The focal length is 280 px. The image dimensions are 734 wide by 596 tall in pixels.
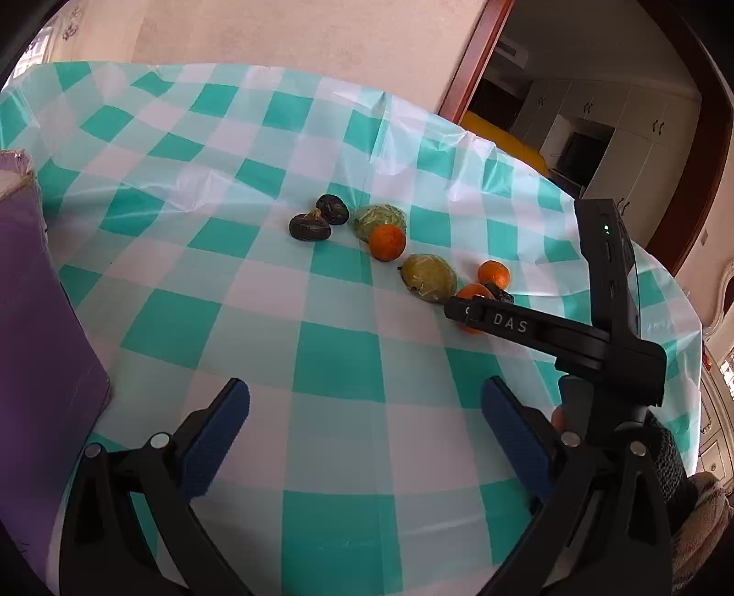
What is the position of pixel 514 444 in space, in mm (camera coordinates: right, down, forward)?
(51, 49, 79)

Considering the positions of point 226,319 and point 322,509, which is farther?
point 226,319

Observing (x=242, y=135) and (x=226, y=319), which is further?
(x=242, y=135)

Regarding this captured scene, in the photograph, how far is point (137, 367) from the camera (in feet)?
0.401

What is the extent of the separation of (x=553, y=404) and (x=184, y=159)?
1.495 ft

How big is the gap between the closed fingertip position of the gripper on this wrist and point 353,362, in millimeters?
54

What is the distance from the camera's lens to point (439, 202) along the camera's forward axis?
1.243ft

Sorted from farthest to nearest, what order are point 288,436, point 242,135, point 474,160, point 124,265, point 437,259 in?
point 474,160, point 242,135, point 437,259, point 124,265, point 288,436

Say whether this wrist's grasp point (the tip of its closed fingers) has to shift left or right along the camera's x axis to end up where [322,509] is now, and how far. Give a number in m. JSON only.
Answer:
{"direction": "left", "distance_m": 0.021}

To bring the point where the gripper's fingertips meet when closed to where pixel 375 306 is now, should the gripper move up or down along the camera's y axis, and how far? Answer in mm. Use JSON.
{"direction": "up", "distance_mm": 31}

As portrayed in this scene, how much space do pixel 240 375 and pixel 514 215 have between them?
0.425m

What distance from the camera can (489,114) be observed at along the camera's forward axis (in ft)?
10.882

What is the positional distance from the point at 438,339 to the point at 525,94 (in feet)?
16.416

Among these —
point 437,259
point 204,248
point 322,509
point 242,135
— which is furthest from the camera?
point 242,135

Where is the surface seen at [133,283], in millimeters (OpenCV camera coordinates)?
(-176, -14, 161)

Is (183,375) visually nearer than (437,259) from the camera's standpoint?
Yes

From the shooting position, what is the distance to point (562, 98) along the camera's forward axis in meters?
1.991

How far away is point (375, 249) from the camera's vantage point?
0.916 feet

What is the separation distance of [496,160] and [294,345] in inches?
16.27

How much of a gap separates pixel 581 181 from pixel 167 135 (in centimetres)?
319.8

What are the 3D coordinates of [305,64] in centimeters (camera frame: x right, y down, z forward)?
(-16.0, -63.4, 54.5)

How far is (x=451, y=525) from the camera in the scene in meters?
0.115

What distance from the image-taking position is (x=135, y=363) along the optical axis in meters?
0.123

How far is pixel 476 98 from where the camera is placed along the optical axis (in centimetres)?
325.3

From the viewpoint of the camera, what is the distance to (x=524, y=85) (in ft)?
9.387

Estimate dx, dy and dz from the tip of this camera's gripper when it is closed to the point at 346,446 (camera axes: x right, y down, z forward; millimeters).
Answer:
(-10, 43, 8)

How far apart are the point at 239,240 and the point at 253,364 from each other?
136mm
